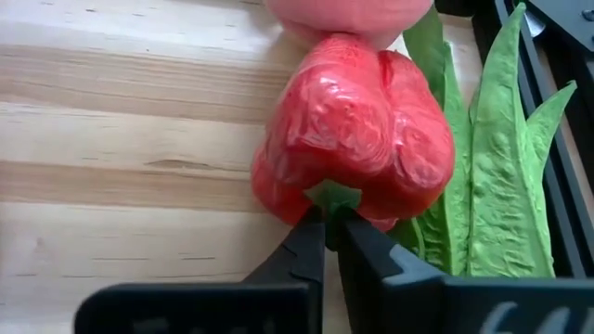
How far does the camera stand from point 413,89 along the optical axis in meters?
0.112

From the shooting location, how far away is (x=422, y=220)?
0.124 metres

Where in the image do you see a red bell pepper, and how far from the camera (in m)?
[357, 130], 0.089 m

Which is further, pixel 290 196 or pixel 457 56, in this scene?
pixel 457 56

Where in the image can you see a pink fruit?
(348, 17)

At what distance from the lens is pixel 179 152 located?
140 mm

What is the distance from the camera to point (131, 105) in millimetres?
142

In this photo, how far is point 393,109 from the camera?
10.2 cm

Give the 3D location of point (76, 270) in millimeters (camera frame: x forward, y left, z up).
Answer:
(117, 89, -41)

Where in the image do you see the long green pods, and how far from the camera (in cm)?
[491,176], 12.8 cm

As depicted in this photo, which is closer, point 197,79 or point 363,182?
point 363,182

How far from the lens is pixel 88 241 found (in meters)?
0.120

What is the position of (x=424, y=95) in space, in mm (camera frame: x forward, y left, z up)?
(113, -46, 27)

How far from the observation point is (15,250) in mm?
114

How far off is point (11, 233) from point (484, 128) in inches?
8.04

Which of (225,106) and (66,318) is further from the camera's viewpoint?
(225,106)

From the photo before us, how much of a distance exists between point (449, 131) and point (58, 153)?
16.1cm

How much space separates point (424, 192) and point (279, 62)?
0.362ft

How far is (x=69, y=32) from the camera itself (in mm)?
148

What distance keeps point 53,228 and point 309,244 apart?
0.112 metres
